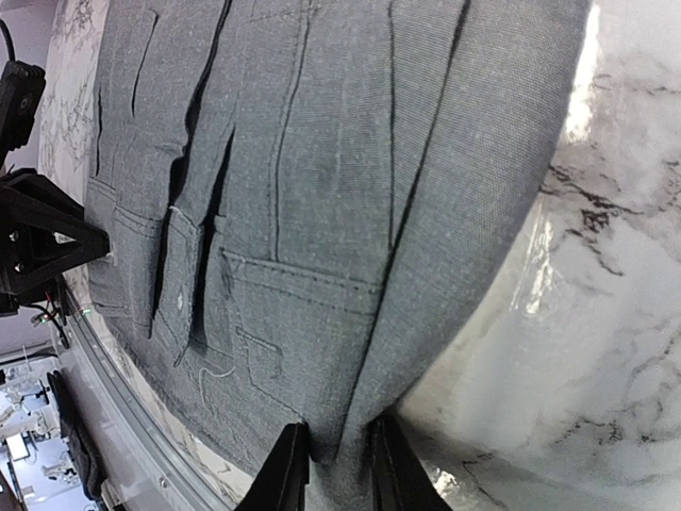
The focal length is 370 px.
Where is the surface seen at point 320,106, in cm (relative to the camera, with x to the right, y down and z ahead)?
(-0.3, -3.8, 9.1)

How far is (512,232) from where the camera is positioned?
2.76 inches

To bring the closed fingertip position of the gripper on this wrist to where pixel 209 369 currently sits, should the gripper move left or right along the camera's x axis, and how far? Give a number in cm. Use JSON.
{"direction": "left", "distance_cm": 5.4}

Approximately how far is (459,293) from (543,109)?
44 millimetres

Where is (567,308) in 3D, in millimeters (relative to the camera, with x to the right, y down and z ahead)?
(48, 11, 63)

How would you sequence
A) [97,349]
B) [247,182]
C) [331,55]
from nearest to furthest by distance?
[331,55]
[247,182]
[97,349]

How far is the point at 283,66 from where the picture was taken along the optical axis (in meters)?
0.10

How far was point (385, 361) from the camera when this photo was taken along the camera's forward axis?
0.302ft

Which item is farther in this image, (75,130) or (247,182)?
(75,130)

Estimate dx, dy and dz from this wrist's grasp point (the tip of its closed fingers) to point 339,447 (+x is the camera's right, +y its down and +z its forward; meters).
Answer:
(0.001, 0.008, 0.009)

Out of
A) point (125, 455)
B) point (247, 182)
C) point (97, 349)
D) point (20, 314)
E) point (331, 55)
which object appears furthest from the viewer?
point (20, 314)

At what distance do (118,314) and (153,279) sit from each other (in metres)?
0.08

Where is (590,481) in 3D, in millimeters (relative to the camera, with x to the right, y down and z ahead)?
(61, 54, 60)

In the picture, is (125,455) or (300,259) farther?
(125,455)

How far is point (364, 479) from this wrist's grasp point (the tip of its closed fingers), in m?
0.02

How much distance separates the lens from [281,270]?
108 mm

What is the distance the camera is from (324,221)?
9.6 centimetres

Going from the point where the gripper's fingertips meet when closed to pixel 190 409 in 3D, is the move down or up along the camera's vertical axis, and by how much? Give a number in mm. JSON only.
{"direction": "down", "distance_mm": 28}

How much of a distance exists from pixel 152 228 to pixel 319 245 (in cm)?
9.6

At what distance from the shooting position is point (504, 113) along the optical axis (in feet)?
0.21

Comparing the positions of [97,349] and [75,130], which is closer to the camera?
[75,130]

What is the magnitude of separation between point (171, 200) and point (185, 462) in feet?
0.57

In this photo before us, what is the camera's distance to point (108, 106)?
0.600 feet

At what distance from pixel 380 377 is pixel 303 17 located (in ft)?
0.33

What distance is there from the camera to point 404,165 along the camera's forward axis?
0.08m

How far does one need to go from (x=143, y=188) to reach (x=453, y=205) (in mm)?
142

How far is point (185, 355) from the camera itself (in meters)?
0.16
